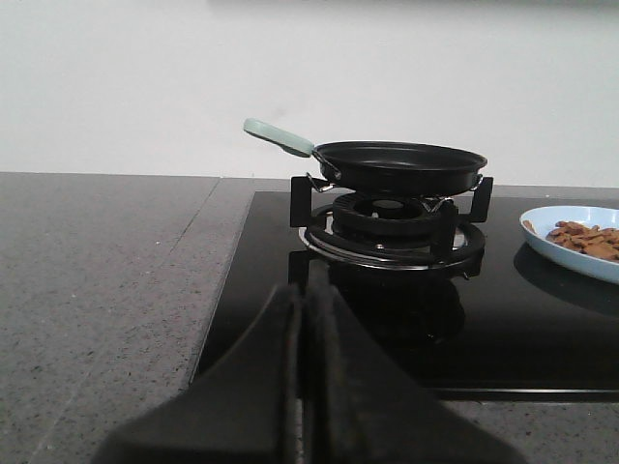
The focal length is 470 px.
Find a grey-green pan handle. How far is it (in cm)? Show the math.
Location: (300, 147)
Endpoints: (245, 123), (312, 152)
Size in pixels = √((312 − 245)² + (152 − 123)²) = 73 px
Physical size ≈ 6.2 cm
Distance from the camera = focal length × physical size / size in pixels = 470 × 6.2 / 73 = 39.9 cm
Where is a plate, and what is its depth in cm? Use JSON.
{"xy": [546, 217], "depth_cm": 51.2}
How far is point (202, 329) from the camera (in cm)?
31.9
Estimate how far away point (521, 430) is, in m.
0.236
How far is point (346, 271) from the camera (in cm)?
40.7
